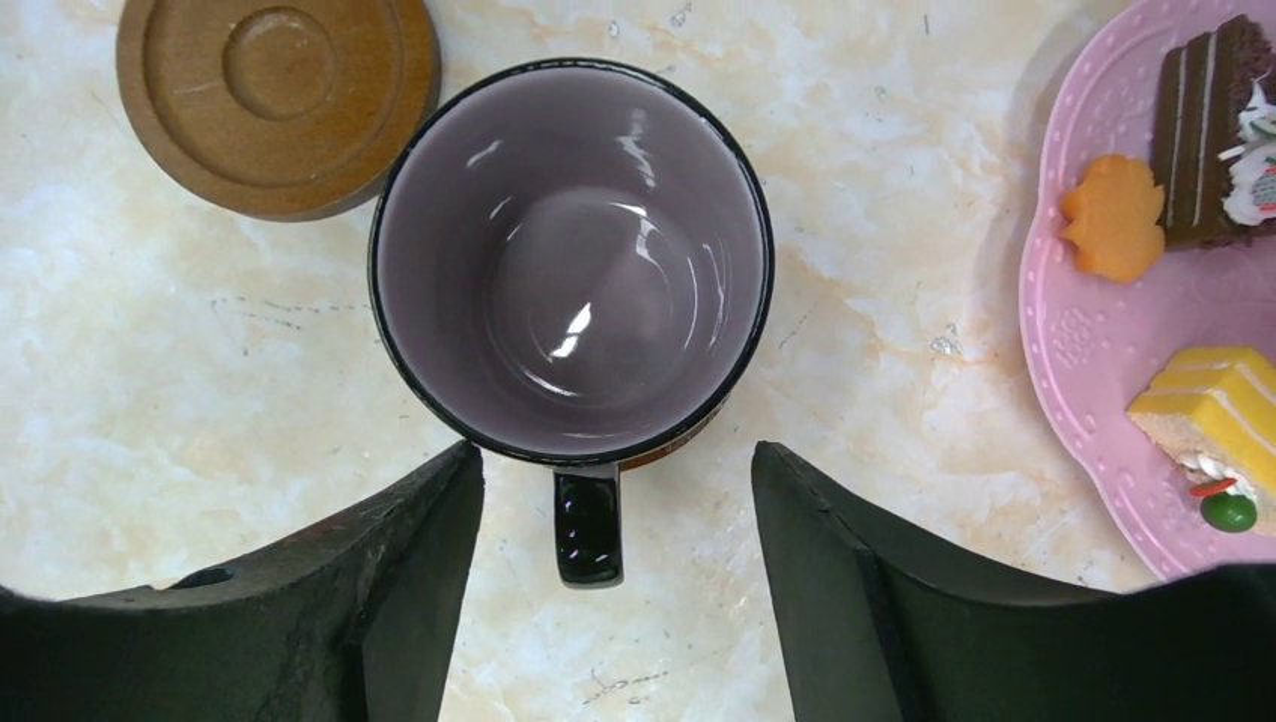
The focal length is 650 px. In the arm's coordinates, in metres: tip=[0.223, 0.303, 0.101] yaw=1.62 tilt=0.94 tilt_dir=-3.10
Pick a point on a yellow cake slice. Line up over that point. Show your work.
Yellow cake slice: at (1203, 412)
Spot straight below the gripper: (621, 454)
Offset right in the image ≈ 0.188 m
Offset up in the image ≈ 0.011 m
Image right, in the arm's axes = (cos(yaw), sin(yaw)) = (cos(1.62), sin(1.62)) = (-0.049, 0.999)
Image up, in the arm's axes = (-sin(yaw), cos(yaw)) = (-0.999, -0.049)
Move = offset right * image right + offset up * image up = 0.188 * (-0.049, 0.999) + 0.011 * (-0.999, -0.049) = (-0.020, 0.187) m
Goal = tip + move = (0.223, 0.303) + (-0.020, 0.187) = (0.203, 0.490) m
Distance to move = sqrt((-0.020)^2 + 0.187^2) = 0.188 m
Already lined up (within 0.02 m)? 0.188 >= 0.02, so no
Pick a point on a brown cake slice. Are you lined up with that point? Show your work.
Brown cake slice: at (1212, 68)
Spot straight below the gripper: (621, 454)
Offset right in the image ≈ 0.192 m
Offset up in the image ≈ 0.125 m
Image right, in the arm's axes = (cos(yaw), sin(yaw)) = (cos(1.62), sin(1.62)) = (-0.049, 0.999)
Image up, in the arm's axes = (-sin(yaw), cos(yaw)) = (-0.999, -0.049)
Move = offset right * image right + offset up * image up = 0.192 * (-0.049, 0.999) + 0.125 * (-0.999, -0.049) = (-0.134, 0.186) m
Goal = tip + move = (0.223, 0.303) + (-0.134, 0.186) = (0.089, 0.489) m
Distance to move = sqrt((-0.134)^2 + 0.186^2) = 0.229 m
Lined up (within 0.02 m)? 0.229 >= 0.02, so no
